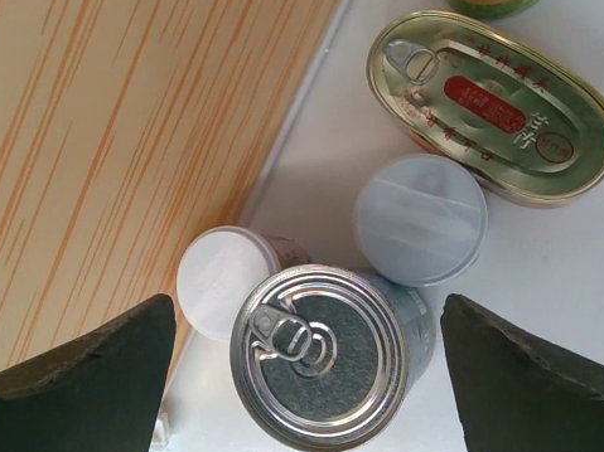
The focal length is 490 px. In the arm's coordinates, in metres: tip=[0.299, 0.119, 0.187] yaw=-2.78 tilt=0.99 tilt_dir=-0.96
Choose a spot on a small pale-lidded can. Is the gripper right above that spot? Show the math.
Small pale-lidded can: pixel (332, 343)
Where the gripper would land: (363, 294)
Error right in the image: about -0.015 m
Error up in the image: about -0.022 m
Image right, in the arm's axes = (cos(yaw), sin(yaw)) = (cos(-2.78), sin(-2.78)) = (-0.935, -0.354)
Image up, in the arm's axes = (-sin(yaw), cos(yaw)) = (0.354, -0.935)
Move = error right * image right + error up * image up = -0.015 * (-0.935, -0.354) + (-0.022) * (0.354, -0.935) = (0.006, 0.026) m
Goal = tip + move = (0.299, 0.119) + (0.006, 0.026) = (0.305, 0.145) m
Length of the move = sqrt(0.006^2 + 0.026^2) = 0.027 m
Lined up (within 0.02 m)? 0.027 >= 0.02, so no
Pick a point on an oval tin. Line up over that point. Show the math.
Oval tin: pixel (483, 102)
Where the gripper would land: (363, 294)
Error right in the image: about 0.052 m
Error up in the image: about 0.103 m
Image right, in the arm's axes = (cos(yaw), sin(yaw)) = (cos(-2.78), sin(-2.78)) = (-0.935, -0.354)
Image up, in the arm's axes = (-sin(yaw), cos(yaw)) = (0.354, -0.935)
Move = error right * image right + error up * image up = 0.052 * (-0.935, -0.354) + 0.103 * (0.354, -0.935) = (-0.012, -0.115) m
Goal = tip + move = (0.299, 0.119) + (-0.012, -0.115) = (0.287, 0.004) m
Length of the move = sqrt((-0.012)^2 + (-0.115)^2) = 0.116 m
Lined up to begin with (within 0.02 m)? 0.116 >= 0.02, so no
